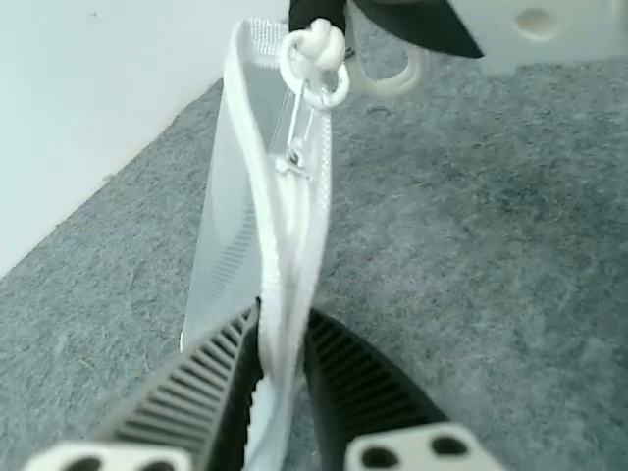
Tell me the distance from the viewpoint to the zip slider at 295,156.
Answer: 12.4 cm.
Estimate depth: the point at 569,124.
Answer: 27.0 cm.
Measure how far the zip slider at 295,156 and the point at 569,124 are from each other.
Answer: 22.3 cm.
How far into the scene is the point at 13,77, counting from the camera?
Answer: 36.0 cm.
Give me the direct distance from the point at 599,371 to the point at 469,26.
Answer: 17.0 cm.
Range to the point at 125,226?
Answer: 36.3 cm.
